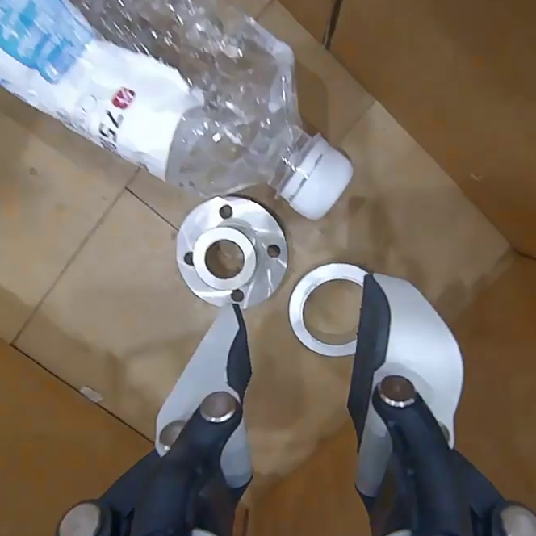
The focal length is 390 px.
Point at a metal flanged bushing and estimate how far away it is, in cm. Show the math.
Position in the image: (238, 227)
Edges: (177, 251), (286, 251)
Apparent size = 286 − 177 = 109 px
Physical size ≈ 5.5 cm
Depth = focal length × physical size / apparent size = 390 × 5.5 / 109 = 19.7 cm
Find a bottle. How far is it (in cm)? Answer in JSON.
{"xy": [84, 17], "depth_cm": 12.7}
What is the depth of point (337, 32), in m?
0.150
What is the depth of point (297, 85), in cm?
18.0
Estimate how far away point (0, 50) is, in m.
0.121
